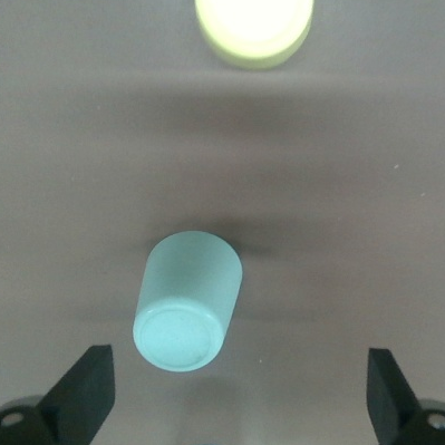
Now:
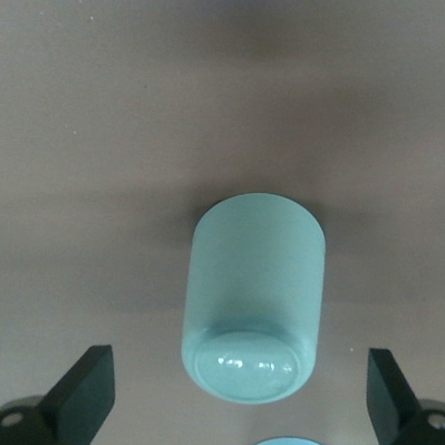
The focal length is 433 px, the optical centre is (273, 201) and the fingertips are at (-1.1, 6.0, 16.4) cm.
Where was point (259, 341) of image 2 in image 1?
[189, 321]
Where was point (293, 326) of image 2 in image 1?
[212, 312]
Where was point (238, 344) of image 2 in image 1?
[174, 321]
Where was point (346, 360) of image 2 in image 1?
[255, 370]
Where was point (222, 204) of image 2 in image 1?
[171, 237]
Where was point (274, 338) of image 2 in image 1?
[200, 320]
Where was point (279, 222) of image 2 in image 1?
[210, 249]
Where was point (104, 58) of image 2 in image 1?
[102, 133]
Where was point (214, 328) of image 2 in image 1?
[159, 309]
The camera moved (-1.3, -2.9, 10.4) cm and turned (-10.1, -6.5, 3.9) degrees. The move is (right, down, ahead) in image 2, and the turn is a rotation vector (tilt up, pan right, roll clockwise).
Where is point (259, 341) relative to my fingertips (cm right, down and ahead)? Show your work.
In image 1: (189, 321)
Lens distortion: small
With the camera's turn undone = (189, 321) rotated by (10.1, 6.5, -3.9) degrees = (246, 244)
Disparity in y = 244 - 341 = -97 px
Pixels from centre = 244 - 201 = 43 px
Depth = (focal length * move down - pixels from centre * move ahead) / disparity = (433 * (-2.9) - 43 * 10.4) / (-97) = (-1255.7 - 447.2) / (-97) = -1702.9 / (-97) = 17.6 cm
Right of the camera = (x - centre x) * depth / focal length = (259 - 273) * 17.6 / 433 = -0.6 cm
Down from the camera = (y - centre y) * depth / focal length = (341 - 201) * 17.6 / 433 = 5.7 cm
From the fingertips = (right, down, depth) - fingertips = (-0.6, 5.7, 17.6) - (-1.1, 6.0, 16.4) = (0.5, -0.3, 1.2) cm
Is that point where the fingertips would close? maybe
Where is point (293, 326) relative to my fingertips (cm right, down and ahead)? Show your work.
In image 1: (212, 312)
Lens distortion: small
With the camera's turn undone = (212, 312) rotated by (10.1, 6.5, -3.9) degrees = (267, 235)
Disparity in y = 235 - 326 = -91 px
Pixels from centre = 235 - 201 = 34 px
Depth = (focal length * move down - pixels from centre * move ahead) / disparity = (433 * (-2.9) - 34 * 10.4) / (-91) = (-1255.7 - 353.6) / (-91) = -1609.3 / (-91) = 17.7 cm
Right of the camera = (x - centre x) * depth / focal length = (293 - 273) * 17.7 / 433 = 0.8 cm
Down from the camera = (y - centre y) * depth / focal length = (326 - 201) * 17.7 / 433 = 5.1 cm
From the fingertips = (right, down, depth) - fingertips = (0.8, 5.1, 17.7) - (-1.1, 6.0, 16.4) = (1.9, -0.9, 1.3) cm
Is that point where the fingertips would close? maybe
